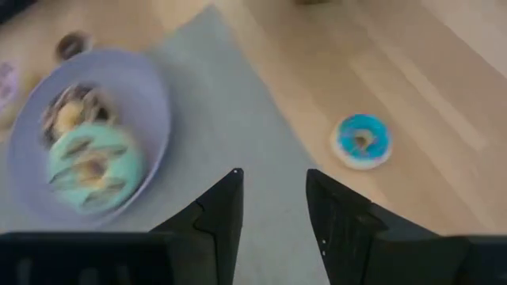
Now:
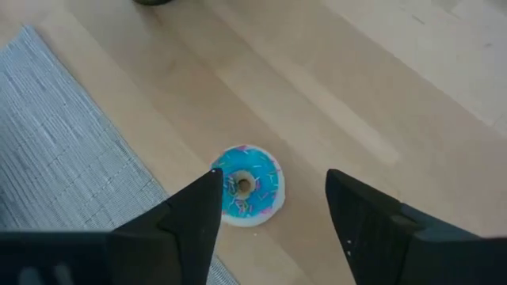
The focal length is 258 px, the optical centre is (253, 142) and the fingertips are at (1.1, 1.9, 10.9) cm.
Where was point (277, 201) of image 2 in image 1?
[385, 155]
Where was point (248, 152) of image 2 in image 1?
[370, 117]
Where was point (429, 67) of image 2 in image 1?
out of view
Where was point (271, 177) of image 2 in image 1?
[385, 137]
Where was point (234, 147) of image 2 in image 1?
[358, 113]
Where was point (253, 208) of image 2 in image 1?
[369, 155]
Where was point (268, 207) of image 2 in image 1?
[378, 157]
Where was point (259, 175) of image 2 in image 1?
[377, 134]
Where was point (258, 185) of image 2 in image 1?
[375, 141]
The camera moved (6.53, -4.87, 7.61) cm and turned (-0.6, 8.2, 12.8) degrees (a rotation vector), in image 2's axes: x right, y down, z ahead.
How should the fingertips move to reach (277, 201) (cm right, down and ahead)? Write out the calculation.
Match in image 1: (385, 155)
Lens distortion: small
With the camera's turn undone = (385, 155) rotated by (0.6, -8.2, -12.8) degrees = (341, 128)
Disparity in y = 128 − 201 = -73 px
Pixels from centre = 128 − 142 = -14 px
Depth = (focal length × move down − pixels from centre × move ahead) ÷ disparity = (258 × (-4.87) − (-14) × 7.61) ÷ (-73) = (-1256.46 − (-106.54)) ÷ (-73) = -1149.92 ÷ (-73) = 15.8 cm
Right of the camera = (x − centre x) × depth ÷ focal length = (277 − 253) × 15.8 ÷ 258 = 1.5 cm
Down from the camera = (y − centre y) × depth ÷ focal length = (201 − 142) × 15.8 ÷ 258 = 3.6 cm
From the fingertips = (right, down, depth) − fingertips = (1.5, 3.6, 15.8) − (1.1, 1.9, 10.9) = (0.4, 1.7, 4.9) cm
Is that point where the fingertips would close? no
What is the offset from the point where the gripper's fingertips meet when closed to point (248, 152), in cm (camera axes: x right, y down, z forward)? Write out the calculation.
Match in image 1: (370, 117)
Lens distortion: small
With the camera's turn undone = (370, 117) rotated by (0.6, -8.2, -12.8) degrees = (320, 95)
Disparity in x = 320 − 248 = 72 px
Pixels from centre = 320 − 253 = 67 px
Depth = (focal length × move right − pixels from centre × move ahead) ÷ disparity = (258 × 6.53 − 67 × 7.61) ÷ 72 = (1684.74 − 509.87) ÷ 72 = 1174.87 ÷ 72 = 16.3 cm
Right of the camera = (x − centre x) × depth ÷ focal length = (248 − 253) × 16.3 ÷ 258 = -0.3 cm
Down from the camera = (y − centre y) × depth ÷ focal length = (152 − 142) × 16.3 ÷ 258 = 0.6 cm
From the fingertips = (right, down, depth) − fingertips = (-0.3, 0.6, 16.3) − (1.1, 1.9, 10.9) = (-1.4, -1.3, 5.4) cm
Is that point where the fingertips would close? no
